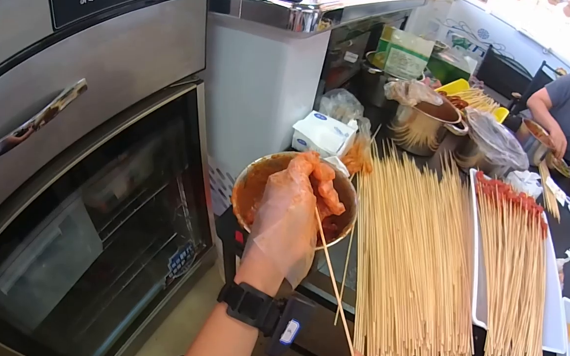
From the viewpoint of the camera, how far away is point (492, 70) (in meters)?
1.774

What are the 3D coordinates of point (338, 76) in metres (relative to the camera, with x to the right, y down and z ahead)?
(0.144, -0.290, 0.814)

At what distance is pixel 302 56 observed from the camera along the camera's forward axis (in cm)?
48.3

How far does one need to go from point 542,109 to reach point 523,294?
84.6cm

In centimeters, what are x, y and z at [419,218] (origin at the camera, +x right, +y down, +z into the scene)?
(24.6, 7.0, 51.4)

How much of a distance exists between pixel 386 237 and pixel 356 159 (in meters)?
0.180

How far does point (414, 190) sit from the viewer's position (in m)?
0.564

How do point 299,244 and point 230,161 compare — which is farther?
point 230,161

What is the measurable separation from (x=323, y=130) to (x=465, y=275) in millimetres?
373

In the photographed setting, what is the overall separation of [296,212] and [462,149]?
1.960 feet

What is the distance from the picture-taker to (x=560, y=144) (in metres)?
0.734

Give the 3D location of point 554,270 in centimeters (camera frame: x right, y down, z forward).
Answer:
(55.2, 16.6, 41.5)

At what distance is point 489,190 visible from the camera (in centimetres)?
54.1

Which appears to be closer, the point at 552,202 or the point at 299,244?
the point at 299,244

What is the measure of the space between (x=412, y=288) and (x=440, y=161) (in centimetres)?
38.8

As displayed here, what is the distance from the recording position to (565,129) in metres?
0.817

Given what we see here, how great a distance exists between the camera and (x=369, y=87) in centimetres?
80.6

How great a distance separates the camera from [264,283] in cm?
28.1

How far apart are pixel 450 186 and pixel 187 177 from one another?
56.9cm

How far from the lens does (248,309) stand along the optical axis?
265mm
